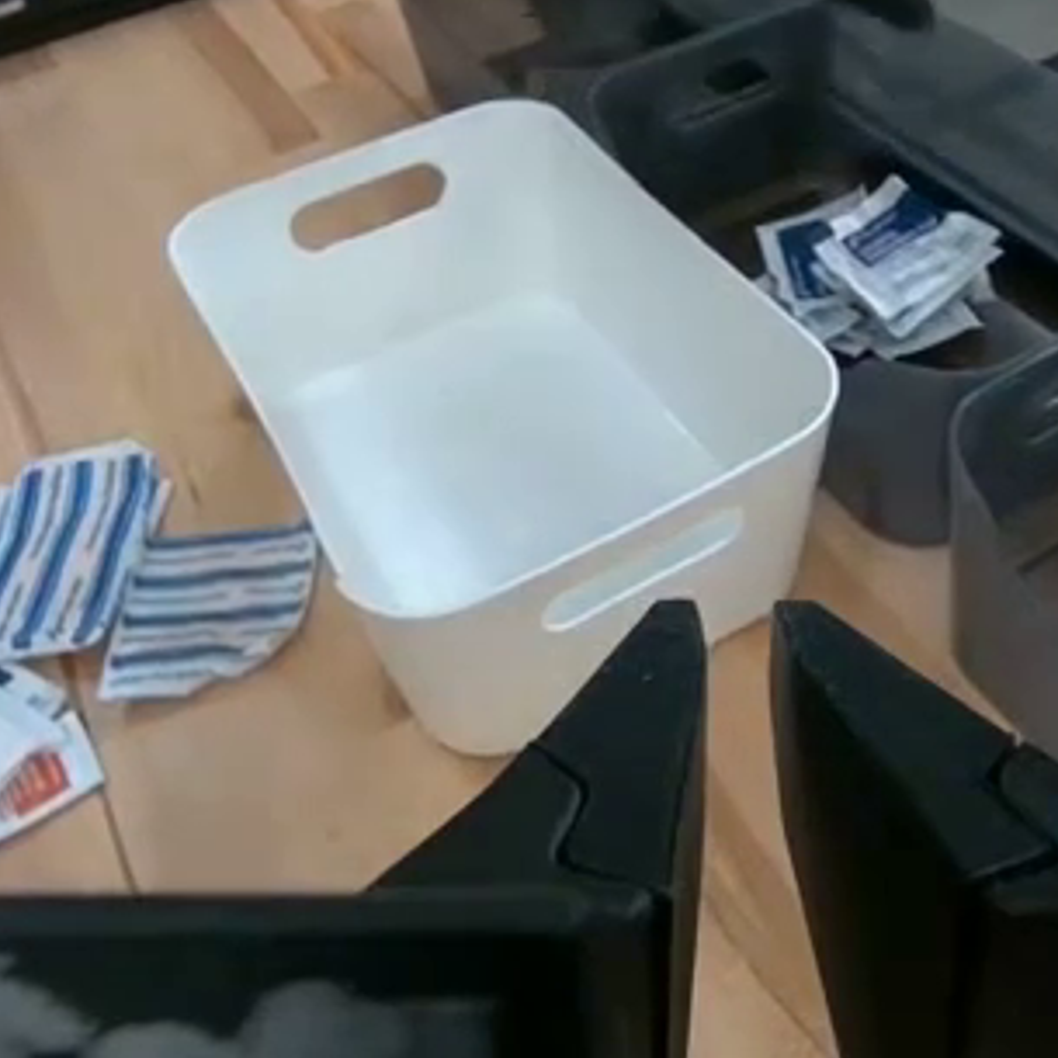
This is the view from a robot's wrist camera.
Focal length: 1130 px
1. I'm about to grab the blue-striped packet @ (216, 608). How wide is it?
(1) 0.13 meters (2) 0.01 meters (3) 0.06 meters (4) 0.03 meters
(3) 0.06 meters
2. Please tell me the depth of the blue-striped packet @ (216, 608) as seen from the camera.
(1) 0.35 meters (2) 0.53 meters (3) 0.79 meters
(1) 0.35 meters
